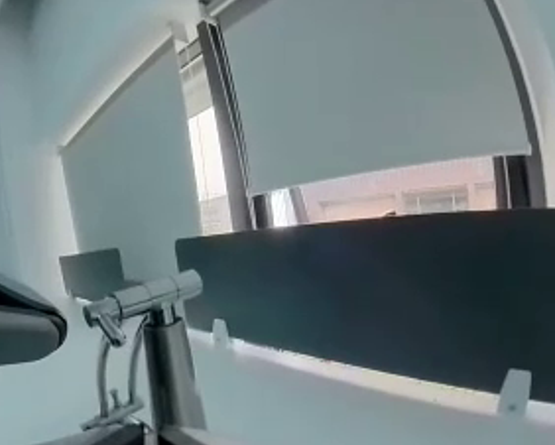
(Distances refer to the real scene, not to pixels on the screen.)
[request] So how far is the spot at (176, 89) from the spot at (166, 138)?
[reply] 17.6 cm
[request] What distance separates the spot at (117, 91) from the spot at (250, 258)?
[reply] 109.8 cm
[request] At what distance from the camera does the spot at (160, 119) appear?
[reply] 103.9 cm
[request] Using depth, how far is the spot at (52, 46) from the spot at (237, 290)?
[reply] 180.6 cm
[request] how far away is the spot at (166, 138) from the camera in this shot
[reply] 103.2 cm
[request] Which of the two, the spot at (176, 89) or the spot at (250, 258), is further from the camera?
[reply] the spot at (176, 89)
